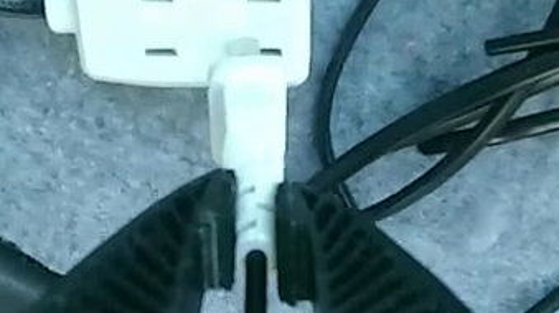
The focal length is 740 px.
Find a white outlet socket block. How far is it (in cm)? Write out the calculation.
Pixel: (155, 5)
Edges: (45, 9), (310, 9)
Apparent span = 310 - 45 = 265 px
Actual span ≈ 5.8 cm
Distance = focal length · actual span / apparent span = 740 · 5.8 / 265 = 16.2 cm
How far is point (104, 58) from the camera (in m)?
0.156
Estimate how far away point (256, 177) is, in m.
0.134
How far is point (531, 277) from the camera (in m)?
0.203
